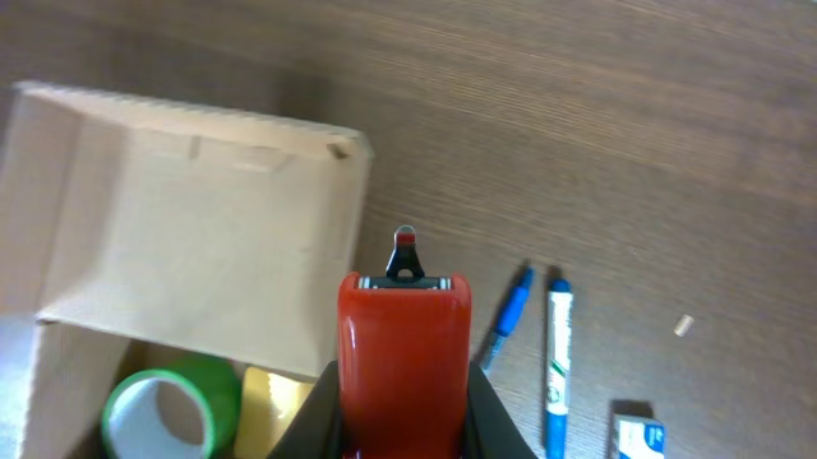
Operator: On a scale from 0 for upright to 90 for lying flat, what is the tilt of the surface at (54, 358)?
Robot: 2°.
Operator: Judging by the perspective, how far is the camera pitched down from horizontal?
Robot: 85°.
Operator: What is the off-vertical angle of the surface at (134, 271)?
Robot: 87°.
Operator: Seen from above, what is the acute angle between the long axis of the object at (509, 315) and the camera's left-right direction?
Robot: 64°.
